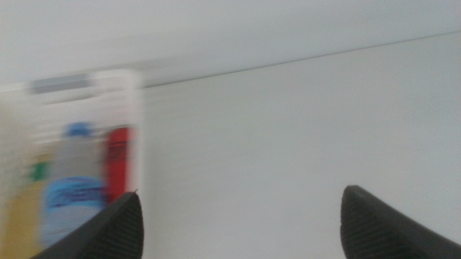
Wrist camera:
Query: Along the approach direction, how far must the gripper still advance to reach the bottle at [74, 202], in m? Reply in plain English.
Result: Estimated 0.195 metres.
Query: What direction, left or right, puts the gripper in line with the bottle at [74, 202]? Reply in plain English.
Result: The bottle at [74, 202]? left.
